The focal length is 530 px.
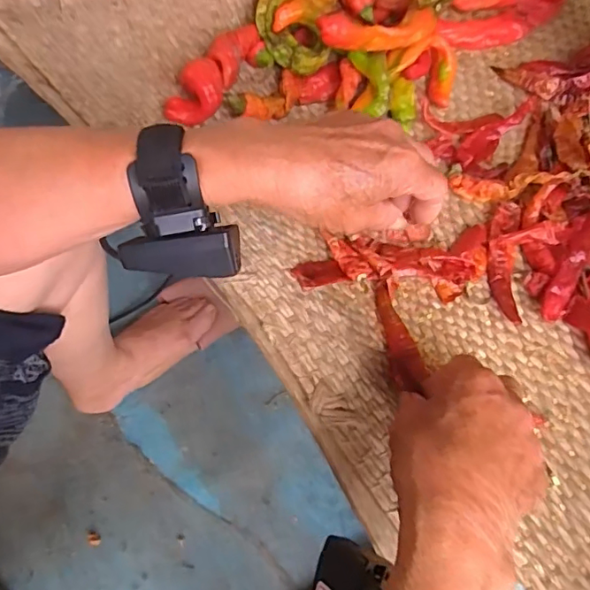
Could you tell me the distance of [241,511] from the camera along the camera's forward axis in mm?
687

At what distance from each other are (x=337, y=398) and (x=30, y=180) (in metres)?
0.218

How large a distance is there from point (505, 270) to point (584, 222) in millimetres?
70

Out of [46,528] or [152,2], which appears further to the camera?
[46,528]

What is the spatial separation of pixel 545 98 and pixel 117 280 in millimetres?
563

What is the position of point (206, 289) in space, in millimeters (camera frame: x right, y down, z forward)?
(-125, -8, 729)

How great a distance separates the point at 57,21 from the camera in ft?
1.213

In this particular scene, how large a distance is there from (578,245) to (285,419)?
0.443 meters

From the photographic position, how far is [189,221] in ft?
0.982

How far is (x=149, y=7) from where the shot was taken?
0.398m

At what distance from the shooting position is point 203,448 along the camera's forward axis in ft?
2.290

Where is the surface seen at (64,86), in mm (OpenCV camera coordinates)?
(-169, -153, 370)

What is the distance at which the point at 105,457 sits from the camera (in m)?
0.679

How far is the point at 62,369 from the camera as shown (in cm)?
52.4

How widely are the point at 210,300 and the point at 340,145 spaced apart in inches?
18.41

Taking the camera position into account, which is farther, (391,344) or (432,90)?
(432,90)

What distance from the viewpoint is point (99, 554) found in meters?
0.652

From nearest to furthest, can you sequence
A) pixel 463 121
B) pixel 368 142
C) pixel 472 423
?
1. pixel 472 423
2. pixel 368 142
3. pixel 463 121

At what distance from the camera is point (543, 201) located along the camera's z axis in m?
0.409

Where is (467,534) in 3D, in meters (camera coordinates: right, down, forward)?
(0.071, 0.100, 0.234)

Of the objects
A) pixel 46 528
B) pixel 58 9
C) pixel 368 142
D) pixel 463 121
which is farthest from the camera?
pixel 46 528

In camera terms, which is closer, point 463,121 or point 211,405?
point 463,121

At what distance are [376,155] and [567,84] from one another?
0.271 meters
